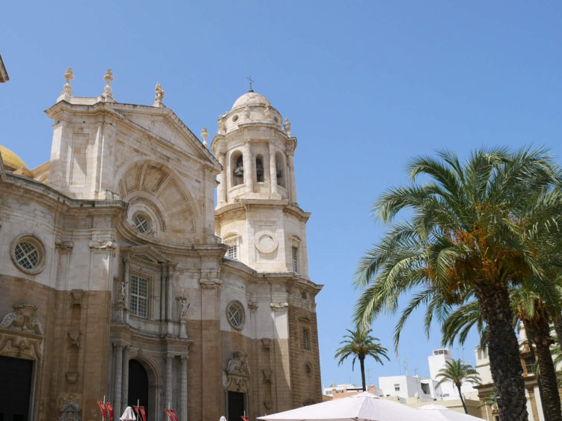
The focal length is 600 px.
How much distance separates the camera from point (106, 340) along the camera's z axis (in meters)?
28.0

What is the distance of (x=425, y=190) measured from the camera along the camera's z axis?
17456 mm

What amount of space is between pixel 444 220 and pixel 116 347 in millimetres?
19223

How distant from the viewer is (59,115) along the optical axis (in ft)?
106

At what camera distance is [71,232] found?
97.5 ft

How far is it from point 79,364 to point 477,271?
62.2ft

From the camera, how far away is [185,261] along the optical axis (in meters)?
36.6

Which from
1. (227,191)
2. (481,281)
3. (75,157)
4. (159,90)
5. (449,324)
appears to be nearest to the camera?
(481,281)

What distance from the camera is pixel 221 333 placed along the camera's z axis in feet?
122

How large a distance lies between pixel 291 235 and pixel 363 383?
13360mm

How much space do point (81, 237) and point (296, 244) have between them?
18.5 m

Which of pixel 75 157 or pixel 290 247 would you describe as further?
pixel 290 247

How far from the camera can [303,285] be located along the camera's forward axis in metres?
42.2

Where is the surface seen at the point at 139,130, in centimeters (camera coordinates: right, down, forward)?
(-827, -468, 3496)

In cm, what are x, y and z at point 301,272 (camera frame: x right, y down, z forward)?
(153, 457, 4411)

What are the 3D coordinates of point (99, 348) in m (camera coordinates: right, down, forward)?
(-8.48, 6.45, 27.59)

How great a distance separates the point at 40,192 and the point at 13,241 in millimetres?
2705

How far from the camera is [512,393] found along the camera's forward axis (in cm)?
1562

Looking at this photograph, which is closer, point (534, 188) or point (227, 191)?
point (534, 188)

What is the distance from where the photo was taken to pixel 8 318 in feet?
84.5

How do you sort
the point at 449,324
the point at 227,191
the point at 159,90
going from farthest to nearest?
the point at 227,191, the point at 159,90, the point at 449,324

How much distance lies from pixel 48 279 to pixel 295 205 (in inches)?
833

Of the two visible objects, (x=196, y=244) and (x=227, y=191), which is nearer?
(x=196, y=244)
